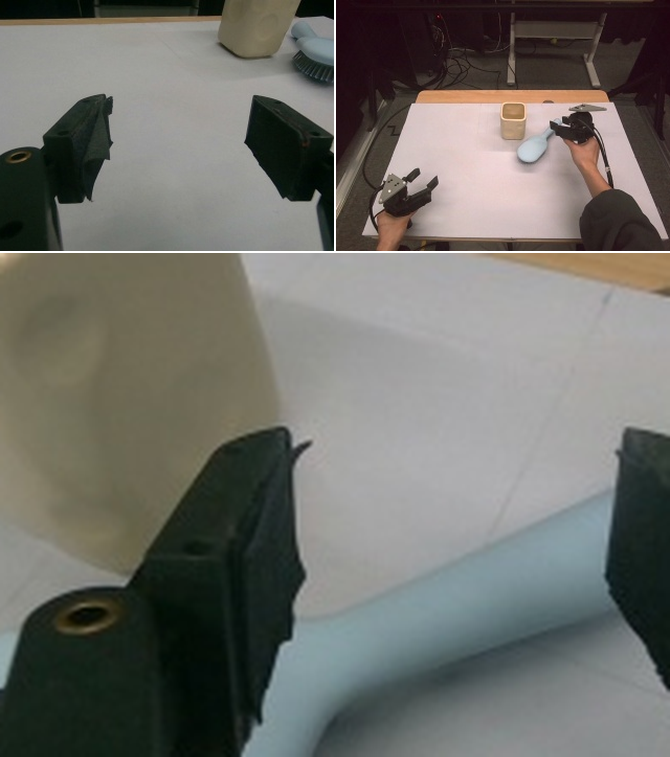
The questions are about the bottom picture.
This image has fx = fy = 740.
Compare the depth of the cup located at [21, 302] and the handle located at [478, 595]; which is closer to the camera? The cup.
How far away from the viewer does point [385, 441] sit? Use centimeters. 24.0 cm.
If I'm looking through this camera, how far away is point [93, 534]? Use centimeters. 19.7 cm.
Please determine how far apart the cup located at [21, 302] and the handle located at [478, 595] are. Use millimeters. 114 mm.
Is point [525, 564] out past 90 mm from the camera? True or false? True.
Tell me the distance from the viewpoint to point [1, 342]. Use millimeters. 149 mm.
